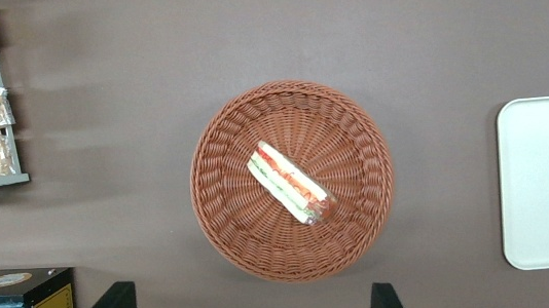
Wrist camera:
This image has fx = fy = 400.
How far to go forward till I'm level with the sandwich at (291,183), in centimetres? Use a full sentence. Along where the gripper points, the separation between its tips and the sandwich at (291,183) is 36.9 centimetres.
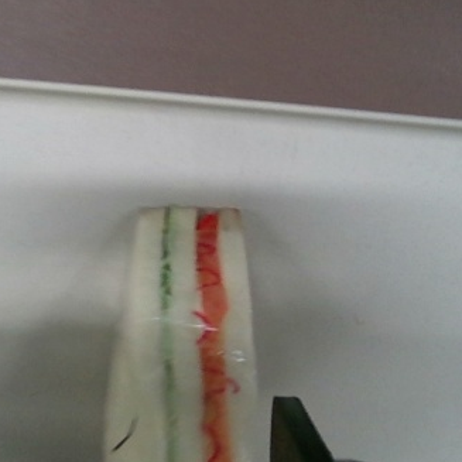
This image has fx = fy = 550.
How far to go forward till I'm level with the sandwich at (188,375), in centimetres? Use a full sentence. Along where the gripper points, the separation between its tips and the sandwich at (188,375) is 5.1 centimetres.
